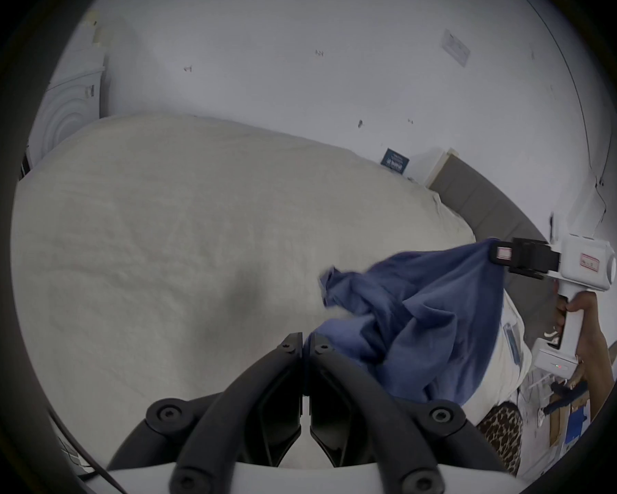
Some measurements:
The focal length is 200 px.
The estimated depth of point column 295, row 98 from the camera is 80 centimetres.
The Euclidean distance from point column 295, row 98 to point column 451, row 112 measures 95 centimetres.
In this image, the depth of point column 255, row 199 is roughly 37 centimetres.
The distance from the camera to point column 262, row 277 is 26 centimetres.
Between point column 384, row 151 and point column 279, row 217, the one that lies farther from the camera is point column 384, row 151.
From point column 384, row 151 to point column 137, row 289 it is 124 centimetres.
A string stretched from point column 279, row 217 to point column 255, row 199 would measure 7 centimetres.
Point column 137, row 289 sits 18 centimetres from the camera.
